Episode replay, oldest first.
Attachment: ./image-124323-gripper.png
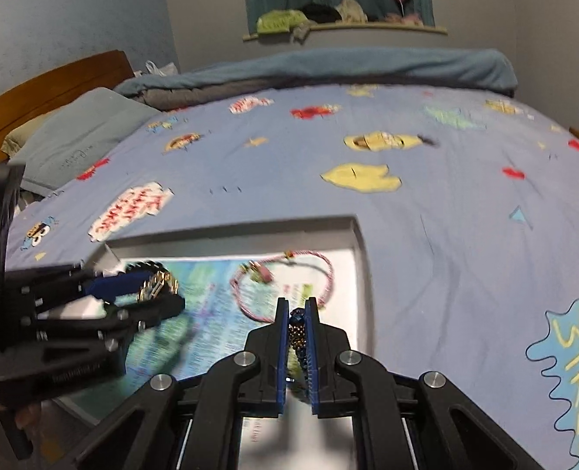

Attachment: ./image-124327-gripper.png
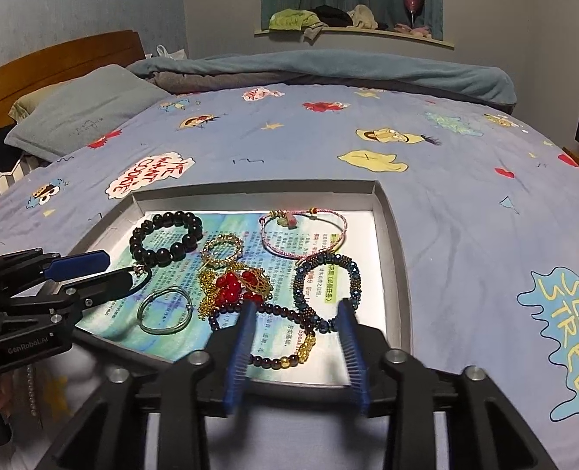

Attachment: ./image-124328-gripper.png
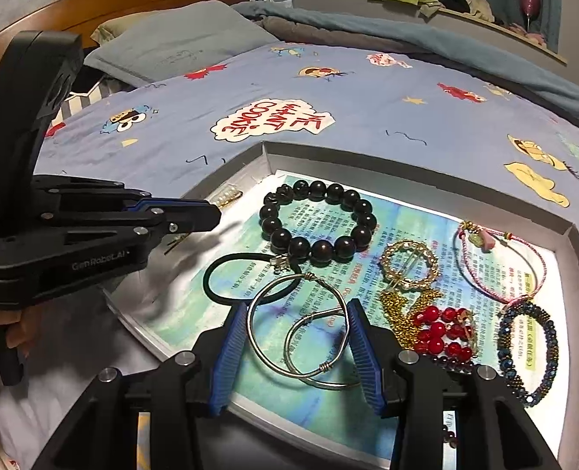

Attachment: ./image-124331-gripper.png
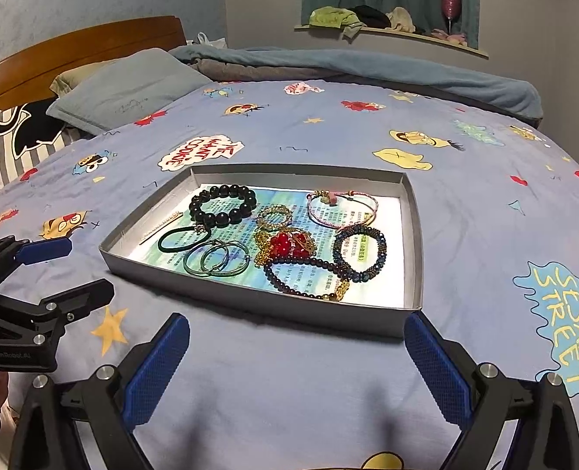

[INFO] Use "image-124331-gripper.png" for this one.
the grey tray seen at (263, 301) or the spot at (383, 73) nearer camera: the grey tray seen at (263, 301)
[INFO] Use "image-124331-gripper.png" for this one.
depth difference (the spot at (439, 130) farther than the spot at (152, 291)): 303 mm
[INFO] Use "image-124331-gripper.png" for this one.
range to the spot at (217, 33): 1789 mm
